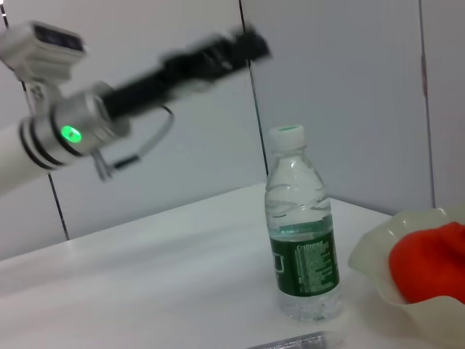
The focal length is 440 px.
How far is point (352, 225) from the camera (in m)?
0.604
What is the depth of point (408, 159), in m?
0.574
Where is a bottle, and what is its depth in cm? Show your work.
Position in the image: (298, 206)
Edge pixels: (287, 126), (311, 321)
Size in the image = √((311 - 287)² + (321 - 126)²) = 196 px
Real size ≈ 17.7 cm
Depth = focal length × real size / size in the image = 440 × 17.7 / 196 = 39.7 cm
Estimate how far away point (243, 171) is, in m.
0.893
